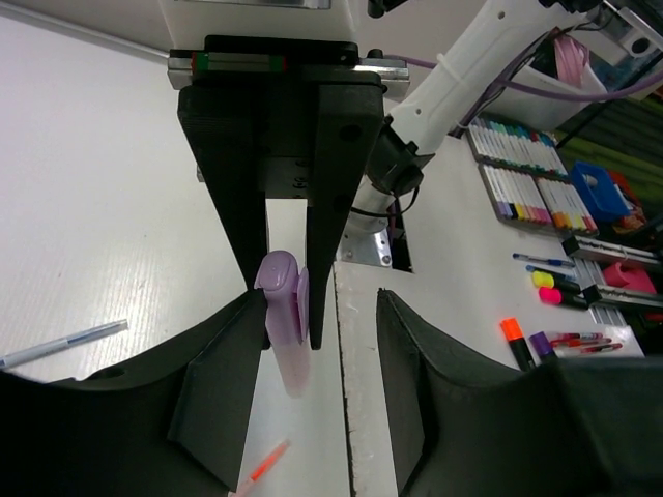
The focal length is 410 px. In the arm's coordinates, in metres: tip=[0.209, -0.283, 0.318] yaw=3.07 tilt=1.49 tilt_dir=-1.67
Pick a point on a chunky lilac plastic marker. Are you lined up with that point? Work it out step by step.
Chunky lilac plastic marker: at (280, 279)
Where the gripper would land if lowered vertically: (283, 348)
Offset right in the picture ≈ -0.014 m
Offset up in the picture ≈ 0.008 m
Picture right, in the arm's axes = (cos(yaw), sin(yaw)) = (cos(3.07), sin(3.07)) = (-0.997, 0.072)
Picture up, in the arm's axes = (-sin(yaw), cos(yaw)) = (-0.072, -0.997)
Move = offset right × picture right + offset up × picture up = -0.014 × (-0.997, 0.072) + 0.008 × (-0.072, -0.997) = (0.013, -0.009) m
Target = tip + move = (0.209, -0.283) + (0.013, -0.009) = (0.222, -0.292) m
Length of the move = √(0.013² + (-0.009)²) = 0.016 m
Lined up (within 0.02 m)? 0.016 < 0.02, so yes
